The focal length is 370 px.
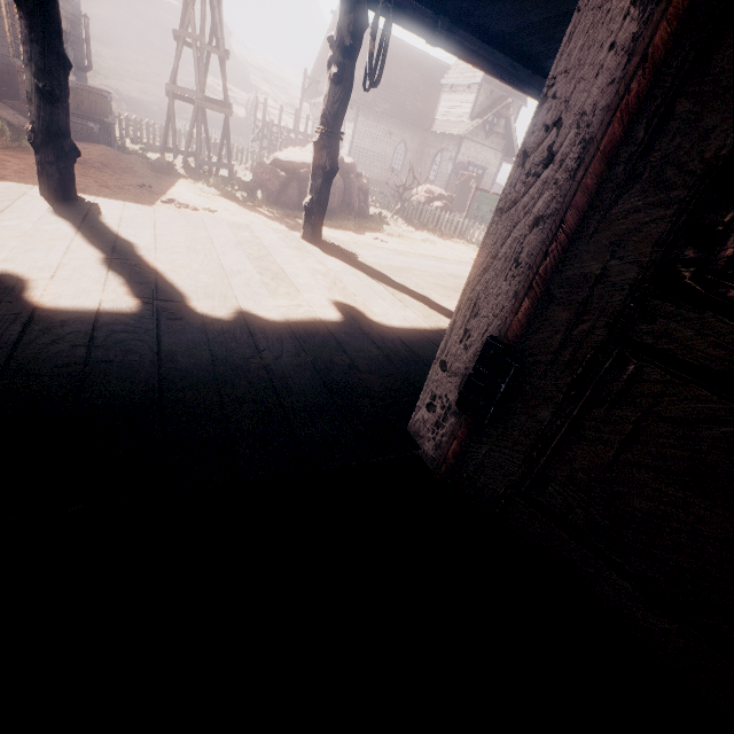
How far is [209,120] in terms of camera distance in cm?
3134

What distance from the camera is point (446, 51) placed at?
14.7ft

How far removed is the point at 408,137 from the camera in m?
26.9

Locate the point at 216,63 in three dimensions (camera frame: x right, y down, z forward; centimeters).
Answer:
(-1987, -3996, 4834)

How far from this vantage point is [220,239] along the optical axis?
3680 mm

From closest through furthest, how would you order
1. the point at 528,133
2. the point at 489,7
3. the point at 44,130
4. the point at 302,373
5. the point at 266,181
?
the point at 528,133 → the point at 302,373 → the point at 44,130 → the point at 489,7 → the point at 266,181

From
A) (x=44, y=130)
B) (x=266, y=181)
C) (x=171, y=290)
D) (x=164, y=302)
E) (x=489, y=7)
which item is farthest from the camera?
(x=266, y=181)

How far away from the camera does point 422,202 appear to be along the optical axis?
55.8ft

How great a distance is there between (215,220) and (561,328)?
13.9 ft

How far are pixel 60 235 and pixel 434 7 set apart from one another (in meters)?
4.62

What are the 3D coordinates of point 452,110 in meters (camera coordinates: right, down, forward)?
(5.90, -17.69, 25.33)

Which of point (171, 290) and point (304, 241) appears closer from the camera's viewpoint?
point (171, 290)

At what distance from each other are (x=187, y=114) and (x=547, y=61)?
35.9 meters

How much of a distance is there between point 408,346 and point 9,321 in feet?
6.97

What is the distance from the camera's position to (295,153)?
467 inches

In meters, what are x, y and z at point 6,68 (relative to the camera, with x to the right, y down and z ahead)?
(-10.30, -8.53, 10.48)

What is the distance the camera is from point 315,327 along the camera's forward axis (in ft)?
8.00

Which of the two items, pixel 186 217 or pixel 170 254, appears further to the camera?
pixel 186 217

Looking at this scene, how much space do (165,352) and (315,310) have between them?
3.79 feet

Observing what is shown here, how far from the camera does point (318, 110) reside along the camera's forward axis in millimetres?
30281

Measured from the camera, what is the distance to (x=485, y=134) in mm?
25109

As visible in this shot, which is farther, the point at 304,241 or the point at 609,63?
the point at 304,241

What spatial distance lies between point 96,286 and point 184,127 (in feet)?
87.6
